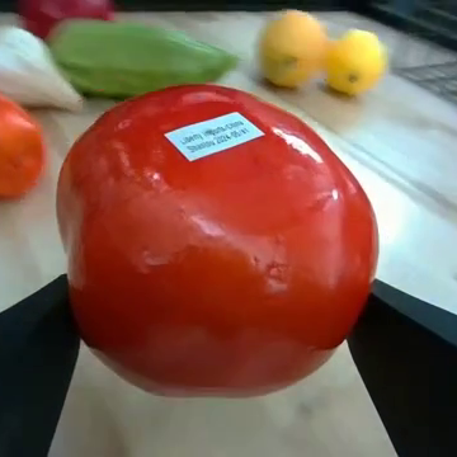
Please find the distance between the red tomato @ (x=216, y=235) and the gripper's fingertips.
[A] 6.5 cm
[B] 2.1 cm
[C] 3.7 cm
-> [C]
